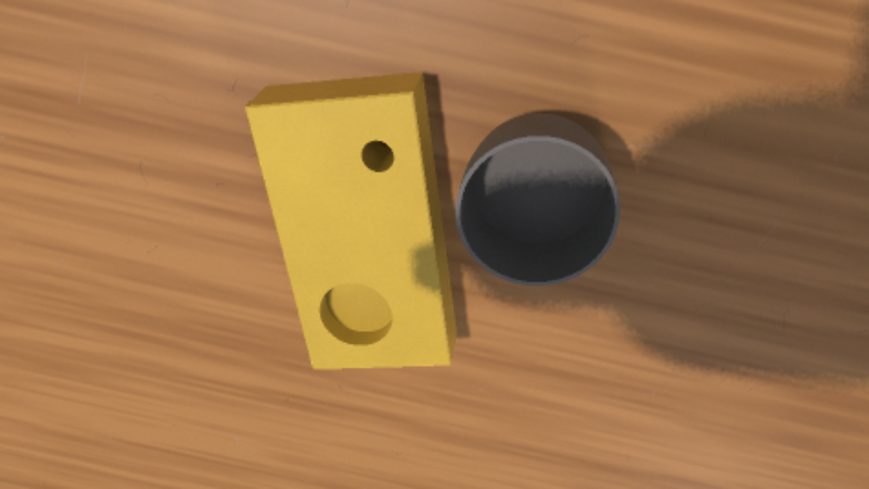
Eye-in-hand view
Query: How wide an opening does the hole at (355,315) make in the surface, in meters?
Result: 0.02
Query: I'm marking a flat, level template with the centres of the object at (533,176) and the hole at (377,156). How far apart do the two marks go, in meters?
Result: 0.04
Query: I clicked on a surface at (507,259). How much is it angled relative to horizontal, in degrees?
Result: 87
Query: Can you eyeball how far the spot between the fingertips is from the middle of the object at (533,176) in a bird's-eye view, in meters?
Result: 0.03
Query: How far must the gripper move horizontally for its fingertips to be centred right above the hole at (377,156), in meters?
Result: 0.03
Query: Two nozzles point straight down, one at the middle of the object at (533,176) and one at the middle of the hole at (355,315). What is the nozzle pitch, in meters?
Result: 0.06
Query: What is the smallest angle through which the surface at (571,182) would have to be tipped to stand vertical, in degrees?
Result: 90
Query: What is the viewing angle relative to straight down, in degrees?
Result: 28
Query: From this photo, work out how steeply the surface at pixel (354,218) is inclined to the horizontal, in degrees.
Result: 0
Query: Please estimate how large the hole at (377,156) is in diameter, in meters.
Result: 0.01
